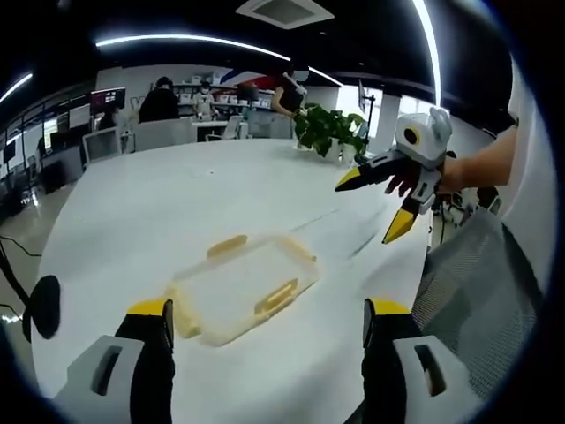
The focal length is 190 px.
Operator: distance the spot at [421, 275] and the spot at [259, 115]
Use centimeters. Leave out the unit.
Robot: 271
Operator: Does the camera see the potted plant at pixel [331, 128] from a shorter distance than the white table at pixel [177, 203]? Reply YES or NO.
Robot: NO
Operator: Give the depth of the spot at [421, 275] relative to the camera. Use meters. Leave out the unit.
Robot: 0.25
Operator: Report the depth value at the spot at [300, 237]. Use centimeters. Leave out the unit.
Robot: 32
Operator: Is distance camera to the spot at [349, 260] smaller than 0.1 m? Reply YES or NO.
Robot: NO
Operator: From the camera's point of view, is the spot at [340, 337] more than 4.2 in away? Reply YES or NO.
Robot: YES
